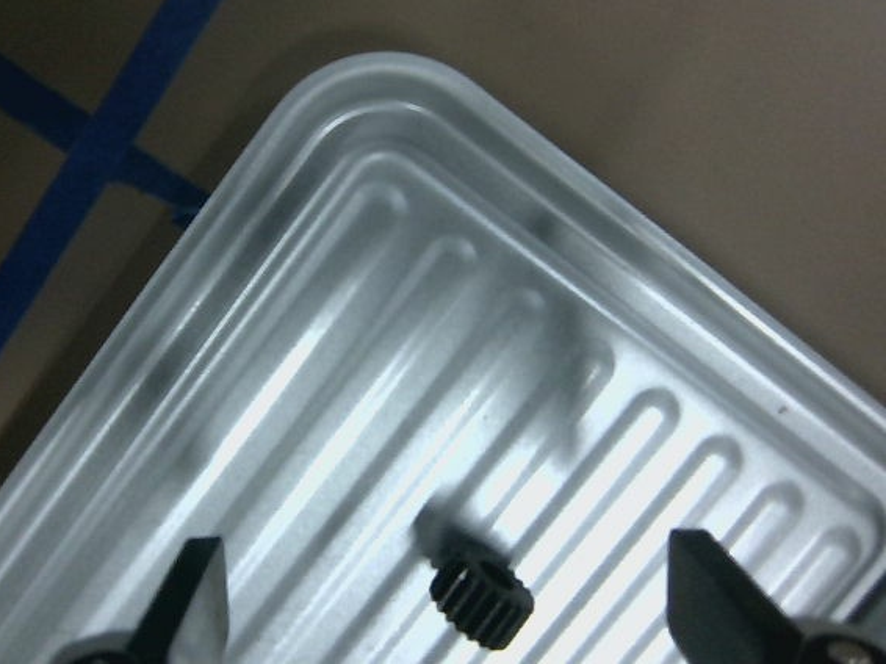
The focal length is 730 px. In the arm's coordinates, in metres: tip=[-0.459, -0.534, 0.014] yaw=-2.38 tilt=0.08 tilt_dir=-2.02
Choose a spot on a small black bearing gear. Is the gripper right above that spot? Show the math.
Small black bearing gear: at (479, 602)
Spot straight below the gripper: (433, 525)
Gap right in the image ≈ 0.008 m
Gap up in the image ≈ -0.010 m
Image right, in the arm's axes = (cos(yaw), sin(yaw)) = (cos(-2.38), sin(-2.38)) = (-0.724, -0.690)
Image up, in the arm's axes = (-sin(yaw), cos(yaw)) = (0.690, -0.724)
Move = gap right × image right + gap up × image up = 0.008 × (-0.724, -0.690) + (-0.010) × (0.690, -0.724) = (-0.013, 0.002) m
Target = tip + move = (-0.459, -0.534) + (-0.013, 0.002) = (-0.472, -0.532) m
Distance to move = √((-0.013)² + 0.002²) = 0.013 m
Lined up (within 0.02 m)? 0.013 < 0.02, so yes
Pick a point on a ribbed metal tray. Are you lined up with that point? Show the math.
Ribbed metal tray: at (356, 304)
Spot straight below the gripper: (433, 525)
Gap right in the image ≈ -0.018 m
Gap up in the image ≈ 0.054 m
Image right, in the arm's axes = (cos(yaw), sin(yaw)) = (cos(-2.38), sin(-2.38)) = (-0.724, -0.690)
Image up, in the arm's axes = (-sin(yaw), cos(yaw)) = (0.690, -0.724)
Move = gap right × image right + gap up × image up = -0.018 × (-0.724, -0.690) + 0.054 × (0.690, -0.724) = (0.050, -0.027) m
Target = tip + move = (-0.459, -0.534) + (0.050, -0.027) = (-0.409, -0.561) m
Distance to move = √(0.050² + (-0.027)²) = 0.057 m
Lined up (within 0.02 m)? 0.057 ≥ 0.02, so no
